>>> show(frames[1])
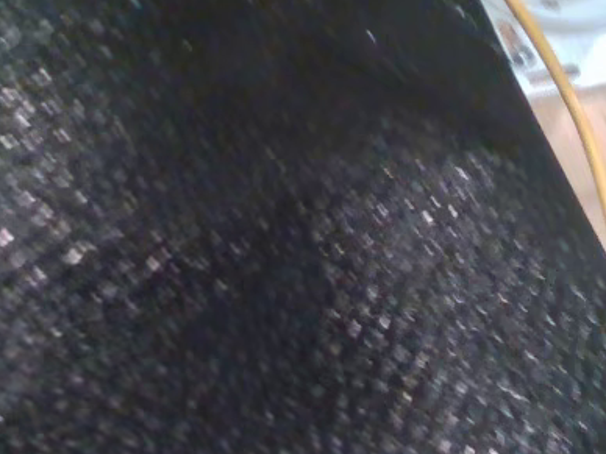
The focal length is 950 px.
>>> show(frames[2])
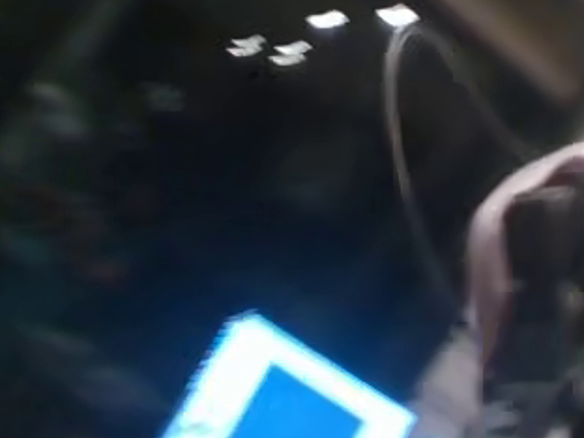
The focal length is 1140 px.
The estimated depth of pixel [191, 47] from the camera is 308.3 cm.
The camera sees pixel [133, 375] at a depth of 286.9 cm.
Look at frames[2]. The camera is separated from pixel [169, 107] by 307.0 cm.
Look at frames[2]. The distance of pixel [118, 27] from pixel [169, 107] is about 24.2 cm.
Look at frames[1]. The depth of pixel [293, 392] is 33.8 cm.
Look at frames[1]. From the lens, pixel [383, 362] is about 35.0 cm away.
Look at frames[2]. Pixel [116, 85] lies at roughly 303.3 cm from the camera.
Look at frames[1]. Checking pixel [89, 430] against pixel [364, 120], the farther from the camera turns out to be pixel [364, 120].
